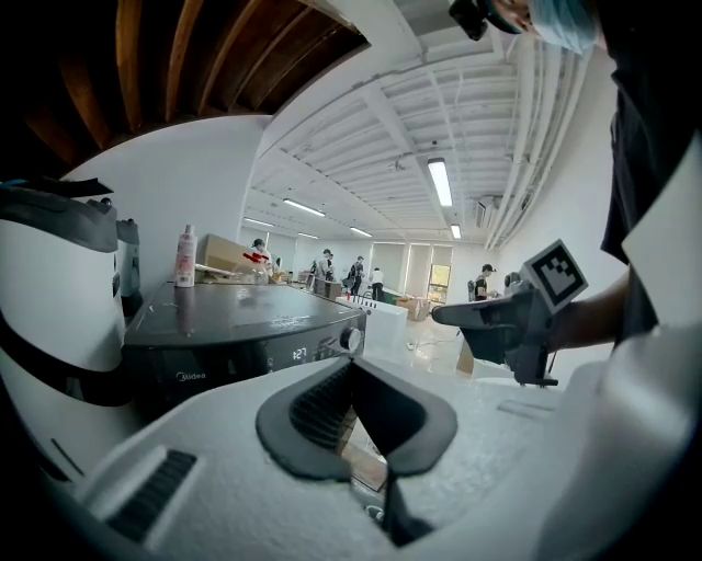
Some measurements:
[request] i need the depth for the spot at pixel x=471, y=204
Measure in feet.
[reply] 9.2 ft
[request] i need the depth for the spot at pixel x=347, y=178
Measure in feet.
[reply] 9.4 ft
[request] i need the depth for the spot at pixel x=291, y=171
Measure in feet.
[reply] 8.3 ft
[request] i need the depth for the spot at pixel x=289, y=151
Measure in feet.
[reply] 7.0 ft
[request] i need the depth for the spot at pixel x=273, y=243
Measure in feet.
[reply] 17.3 ft
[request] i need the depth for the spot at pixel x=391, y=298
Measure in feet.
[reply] 16.0 ft
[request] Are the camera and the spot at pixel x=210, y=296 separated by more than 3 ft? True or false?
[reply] false
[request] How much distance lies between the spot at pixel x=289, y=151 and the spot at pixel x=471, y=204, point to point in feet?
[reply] 11.5 ft
